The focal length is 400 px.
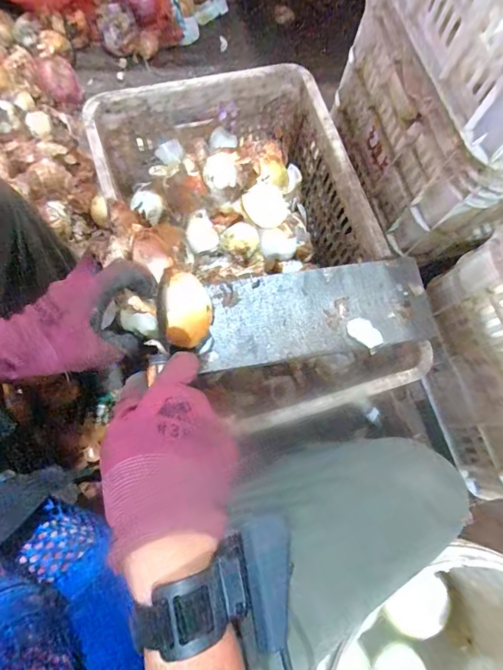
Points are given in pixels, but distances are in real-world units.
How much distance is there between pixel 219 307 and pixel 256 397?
0.211m

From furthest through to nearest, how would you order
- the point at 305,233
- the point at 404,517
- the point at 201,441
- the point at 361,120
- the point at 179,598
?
the point at 305,233 → the point at 361,120 → the point at 404,517 → the point at 201,441 → the point at 179,598

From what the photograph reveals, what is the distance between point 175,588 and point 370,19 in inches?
25.90

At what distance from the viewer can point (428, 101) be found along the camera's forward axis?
457mm

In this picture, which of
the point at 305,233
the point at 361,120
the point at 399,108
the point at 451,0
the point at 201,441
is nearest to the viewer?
the point at 201,441

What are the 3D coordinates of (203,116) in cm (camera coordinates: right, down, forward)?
(-7.9, -36.0, 65.4)

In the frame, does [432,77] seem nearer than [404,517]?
No

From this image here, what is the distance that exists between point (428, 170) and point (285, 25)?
2.852 feet

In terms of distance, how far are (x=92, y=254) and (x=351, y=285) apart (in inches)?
12.20

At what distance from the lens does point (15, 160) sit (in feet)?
2.468

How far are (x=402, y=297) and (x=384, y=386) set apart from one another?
11.6 centimetres

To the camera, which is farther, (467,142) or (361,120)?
(361,120)

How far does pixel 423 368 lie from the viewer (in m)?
0.499

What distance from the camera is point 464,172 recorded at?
0.438 m

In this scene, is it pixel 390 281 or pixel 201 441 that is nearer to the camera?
pixel 201 441

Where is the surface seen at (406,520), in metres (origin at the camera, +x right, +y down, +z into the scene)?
(0.125, 0.149, 0.319)

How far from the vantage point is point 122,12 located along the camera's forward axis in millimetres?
886

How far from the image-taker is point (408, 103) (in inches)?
19.66

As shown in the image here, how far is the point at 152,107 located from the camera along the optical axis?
60.8cm

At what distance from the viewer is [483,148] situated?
1.309 ft

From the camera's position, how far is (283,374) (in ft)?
2.055

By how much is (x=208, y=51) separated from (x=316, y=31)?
313mm

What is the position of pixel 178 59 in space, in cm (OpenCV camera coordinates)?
(-18.4, -69.4, 99.6)
